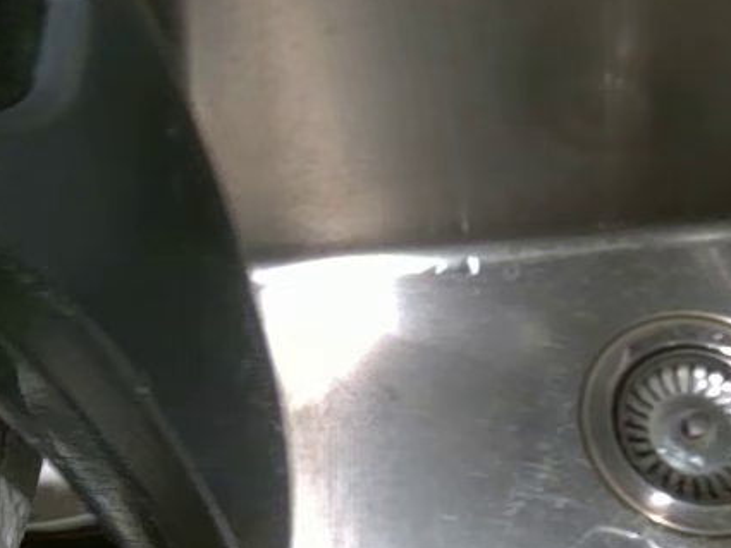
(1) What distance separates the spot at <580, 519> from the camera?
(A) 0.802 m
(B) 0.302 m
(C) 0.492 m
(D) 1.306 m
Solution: C
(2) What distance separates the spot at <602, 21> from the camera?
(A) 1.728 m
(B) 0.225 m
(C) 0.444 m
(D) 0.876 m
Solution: C
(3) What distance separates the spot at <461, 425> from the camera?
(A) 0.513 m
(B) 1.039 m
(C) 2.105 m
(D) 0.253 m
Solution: A
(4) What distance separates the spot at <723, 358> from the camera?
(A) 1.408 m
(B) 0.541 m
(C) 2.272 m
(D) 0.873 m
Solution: B
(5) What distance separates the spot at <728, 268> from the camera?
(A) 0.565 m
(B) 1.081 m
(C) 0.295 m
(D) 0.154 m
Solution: A
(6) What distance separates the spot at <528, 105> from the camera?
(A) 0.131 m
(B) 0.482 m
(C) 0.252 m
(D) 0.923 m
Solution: B
